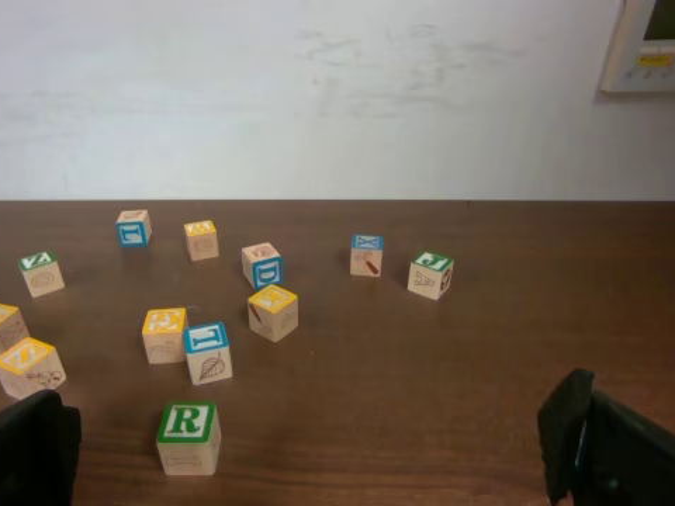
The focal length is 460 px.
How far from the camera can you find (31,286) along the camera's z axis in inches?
16.04

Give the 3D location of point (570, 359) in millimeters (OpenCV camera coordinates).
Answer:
(178, 82, 372)

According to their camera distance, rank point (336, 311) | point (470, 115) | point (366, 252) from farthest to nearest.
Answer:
point (470, 115) > point (366, 252) > point (336, 311)

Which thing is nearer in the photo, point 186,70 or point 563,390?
point 563,390

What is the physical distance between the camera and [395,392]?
331 mm

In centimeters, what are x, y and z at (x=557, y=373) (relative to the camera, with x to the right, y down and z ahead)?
(16.2, 9.0, 35.7)

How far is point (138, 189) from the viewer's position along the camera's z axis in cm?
61.2

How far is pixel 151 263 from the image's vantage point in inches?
18.61

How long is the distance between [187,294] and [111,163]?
0.285 metres

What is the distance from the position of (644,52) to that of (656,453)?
0.615m

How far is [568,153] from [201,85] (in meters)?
0.477

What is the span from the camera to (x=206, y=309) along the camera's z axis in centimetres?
40.7

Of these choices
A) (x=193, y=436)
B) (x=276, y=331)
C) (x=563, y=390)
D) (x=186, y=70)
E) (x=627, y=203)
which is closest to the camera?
(x=563, y=390)

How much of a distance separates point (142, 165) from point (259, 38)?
0.228 meters

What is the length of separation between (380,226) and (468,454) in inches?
12.55

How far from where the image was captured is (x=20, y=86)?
535 millimetres

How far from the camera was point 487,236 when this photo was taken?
1.808ft

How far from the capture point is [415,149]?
606mm

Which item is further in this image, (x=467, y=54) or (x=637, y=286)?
(x=467, y=54)

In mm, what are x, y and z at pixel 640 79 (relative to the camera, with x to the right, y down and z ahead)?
(347, -201, 561)

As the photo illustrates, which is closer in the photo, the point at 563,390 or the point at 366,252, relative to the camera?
the point at 563,390

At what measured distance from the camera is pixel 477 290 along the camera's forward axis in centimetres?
45.2

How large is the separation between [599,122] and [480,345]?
1.262 feet
